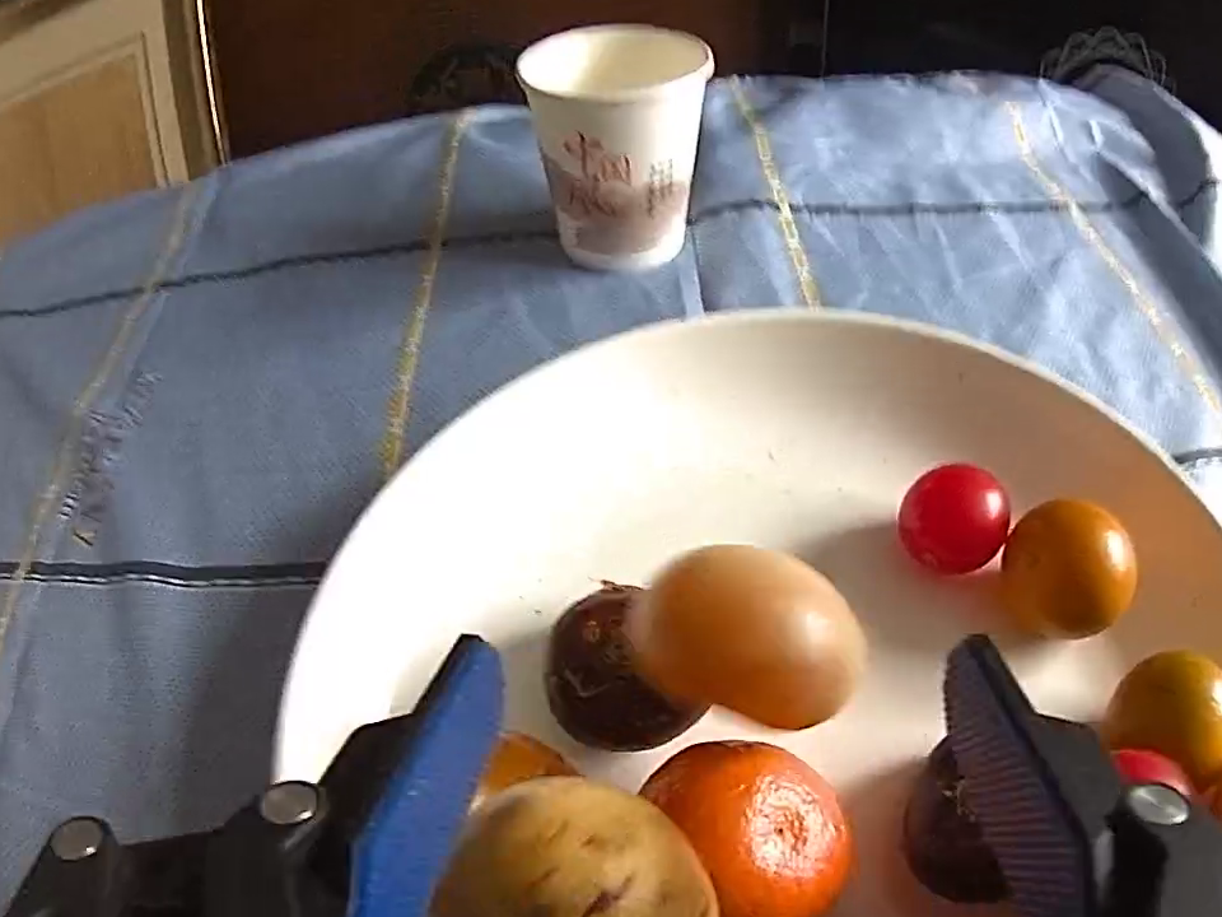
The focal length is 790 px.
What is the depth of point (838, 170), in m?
0.364
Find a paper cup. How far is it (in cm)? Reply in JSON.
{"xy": [616, 98], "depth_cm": 24.7}
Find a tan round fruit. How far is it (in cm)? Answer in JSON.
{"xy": [574, 885], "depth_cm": 9.6}
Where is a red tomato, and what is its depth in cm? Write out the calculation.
Location: (956, 506)
Edges: (929, 569), (979, 469)
Size in the image = √((979 − 929)² + (569 − 469)²) = 112 px
Physical size ≈ 3.0 cm
Depth = focal length × physical size ÷ size in the image = 790 × 3.0 ÷ 112 = 21.2 cm
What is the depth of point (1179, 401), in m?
0.278
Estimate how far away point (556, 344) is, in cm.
28.4
